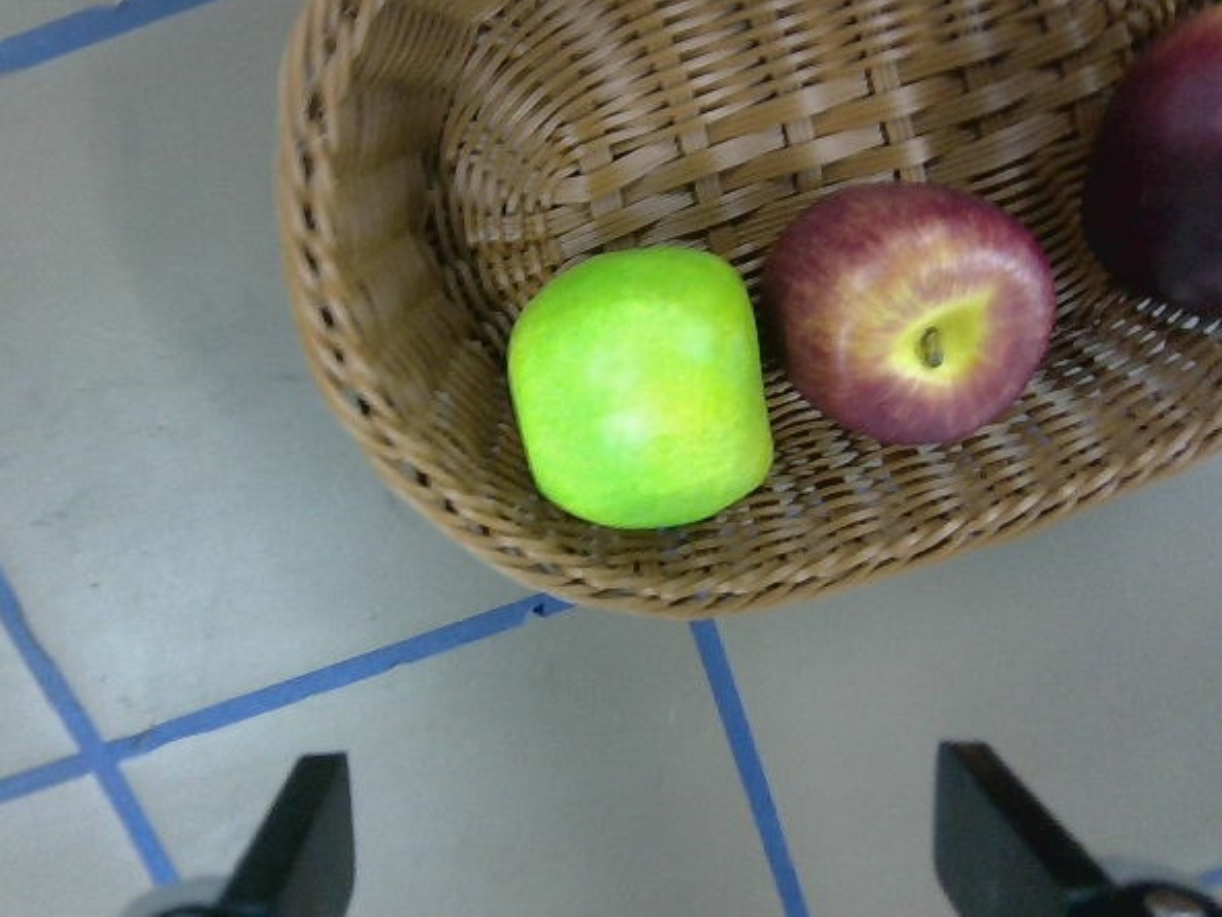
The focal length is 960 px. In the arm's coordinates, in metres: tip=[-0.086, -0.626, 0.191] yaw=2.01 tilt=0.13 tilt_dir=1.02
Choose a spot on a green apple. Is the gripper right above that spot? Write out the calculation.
Green apple: at (678, 422)
Going straight down, the gripper lands at: (574, 520)
Offset right in the image ≈ 0.027 m
Offset up in the image ≈ 0.032 m
Image right, in the arm's axes = (cos(yaw), sin(yaw)) = (cos(2.01), sin(2.01)) = (-0.425, 0.905)
Image up, in the arm's axes = (-sin(yaw), cos(yaw)) = (-0.905, -0.425)
Move = offset right × image right + offset up × image up = 0.027 × (-0.425, 0.905) + 0.032 × (-0.905, -0.425) = (-0.040, 0.011) m
Target = tip + move = (-0.086, -0.626) + (-0.040, 0.011) = (-0.126, -0.615) m
Length of the move = √((-0.040)² + 0.011²) = 0.041 m
Lined up (within 0.02 m)? 0.041 ≥ 0.02, so no
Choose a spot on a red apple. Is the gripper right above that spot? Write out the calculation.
Red apple: at (907, 292)
Going straight down, the gripper lands at: (574, 520)
Offset right in the image ≈ 0.093 m
Offset up in the image ≈ 0.066 m
Image right, in the arm's axes = (cos(yaw), sin(yaw)) = (cos(2.01), sin(2.01)) = (-0.425, 0.905)
Image up, in the arm's axes = (-sin(yaw), cos(yaw)) = (-0.905, -0.425)
Move = offset right × image right + offset up × image up = 0.093 × (-0.425, 0.905) + 0.066 × (-0.905, -0.425) = (-0.099, 0.056) m
Target = tip + move = (-0.086, -0.626) + (-0.099, 0.056) = (-0.185, -0.570) m
Length of the move = √((-0.099)² + 0.056²) = 0.114 m
Lined up (within 0.02 m)? 0.114 ≥ 0.02, so no
